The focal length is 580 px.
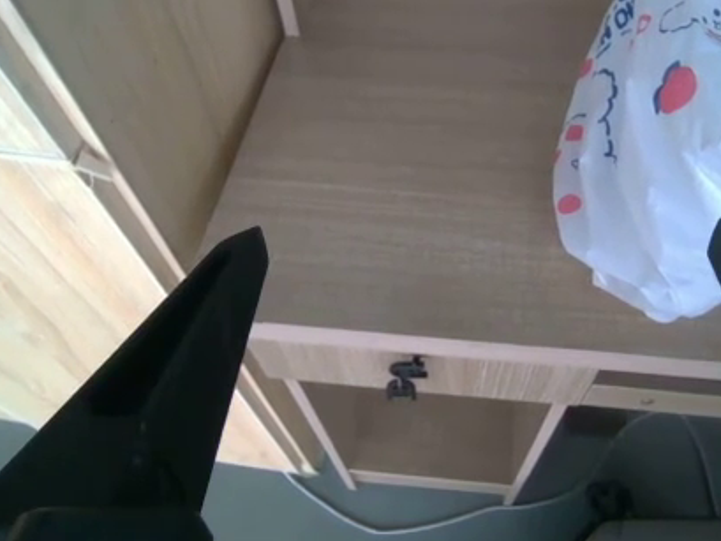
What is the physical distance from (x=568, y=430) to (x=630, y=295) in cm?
79.4

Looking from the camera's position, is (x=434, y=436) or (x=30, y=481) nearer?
(x=30, y=481)

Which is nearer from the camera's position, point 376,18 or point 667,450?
point 376,18

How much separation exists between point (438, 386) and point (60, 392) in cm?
61.0

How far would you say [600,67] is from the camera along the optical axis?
39.9 centimetres

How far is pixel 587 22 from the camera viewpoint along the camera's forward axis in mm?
601

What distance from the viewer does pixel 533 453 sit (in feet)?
2.384

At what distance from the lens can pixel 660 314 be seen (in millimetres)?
361

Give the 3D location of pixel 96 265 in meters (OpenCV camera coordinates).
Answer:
(-0.209, -0.004, 0.493)

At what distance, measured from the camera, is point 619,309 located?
40.6 centimetres

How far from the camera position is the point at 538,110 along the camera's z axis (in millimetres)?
530

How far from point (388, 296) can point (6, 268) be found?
13.38 inches

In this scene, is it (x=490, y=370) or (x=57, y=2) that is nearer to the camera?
(x=57, y=2)

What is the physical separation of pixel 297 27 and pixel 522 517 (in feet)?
2.805

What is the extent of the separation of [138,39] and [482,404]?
0.782 metres

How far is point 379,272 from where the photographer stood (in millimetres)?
445

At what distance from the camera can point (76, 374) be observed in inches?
30.59

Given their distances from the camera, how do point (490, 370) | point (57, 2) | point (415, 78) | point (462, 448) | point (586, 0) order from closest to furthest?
point (57, 2) → point (490, 370) → point (415, 78) → point (586, 0) → point (462, 448)

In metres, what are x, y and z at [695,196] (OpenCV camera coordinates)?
(0.173, -0.038, 0.283)

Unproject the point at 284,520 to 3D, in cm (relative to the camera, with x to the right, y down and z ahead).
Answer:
(-12.9, 43.7, 103.7)

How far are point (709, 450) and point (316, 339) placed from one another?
933mm

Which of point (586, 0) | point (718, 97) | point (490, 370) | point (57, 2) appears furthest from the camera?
point (586, 0)

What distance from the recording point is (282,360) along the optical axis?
0.529 m
